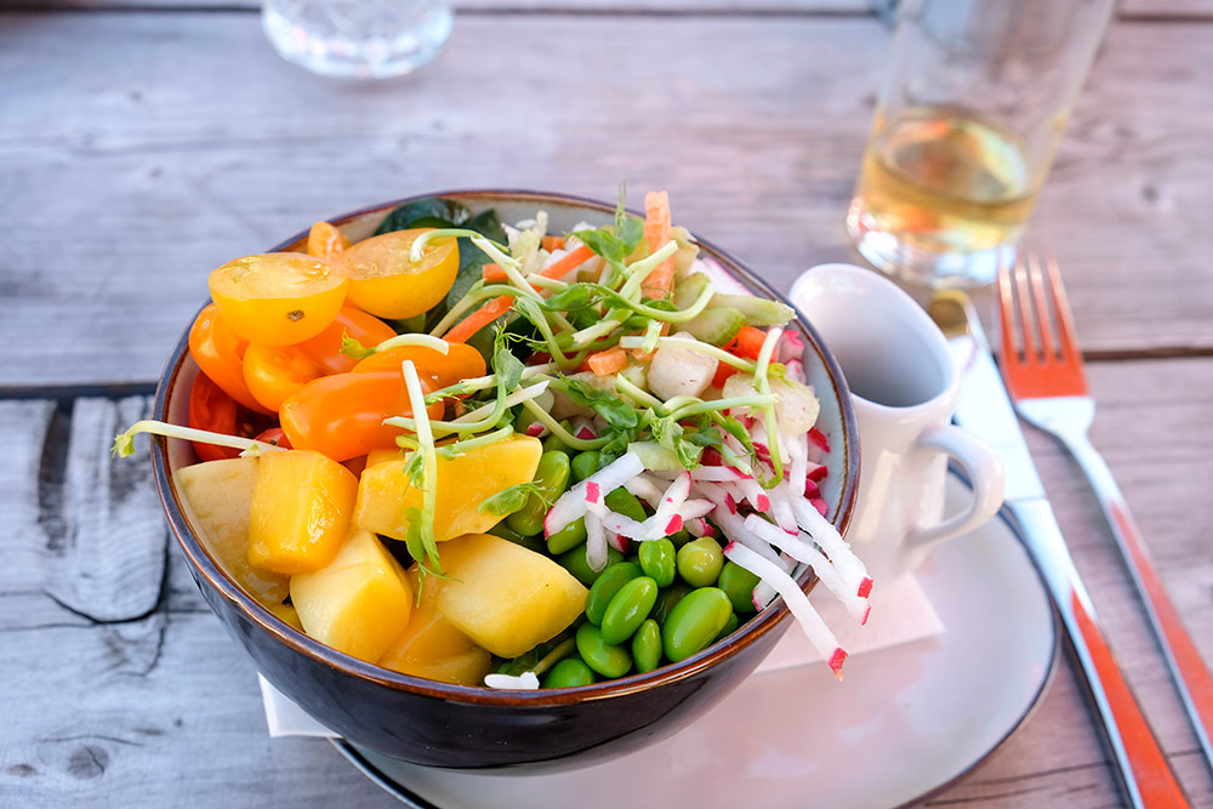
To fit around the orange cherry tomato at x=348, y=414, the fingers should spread 2 cm.
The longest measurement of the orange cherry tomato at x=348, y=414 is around 3 cm.
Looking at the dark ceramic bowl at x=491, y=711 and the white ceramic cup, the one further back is the white ceramic cup.
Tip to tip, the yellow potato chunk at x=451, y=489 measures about 4 cm.
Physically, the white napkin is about 17 cm in length.
